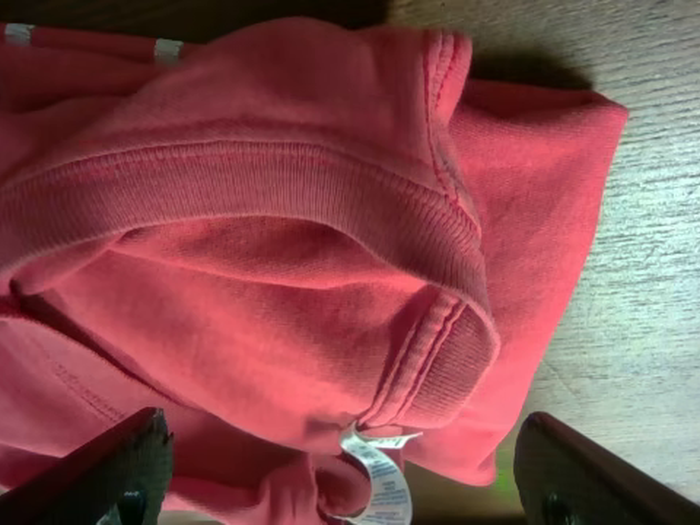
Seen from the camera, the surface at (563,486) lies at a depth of 3.0 inches.
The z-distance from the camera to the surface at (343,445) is 6.6 inches.
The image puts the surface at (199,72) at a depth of 4.2 inches.
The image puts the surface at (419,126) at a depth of 4.2 inches.
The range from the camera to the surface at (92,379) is 6.5 inches.
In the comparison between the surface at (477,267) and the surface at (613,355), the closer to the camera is the surface at (477,267).
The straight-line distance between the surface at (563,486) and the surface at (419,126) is 3.0 inches.
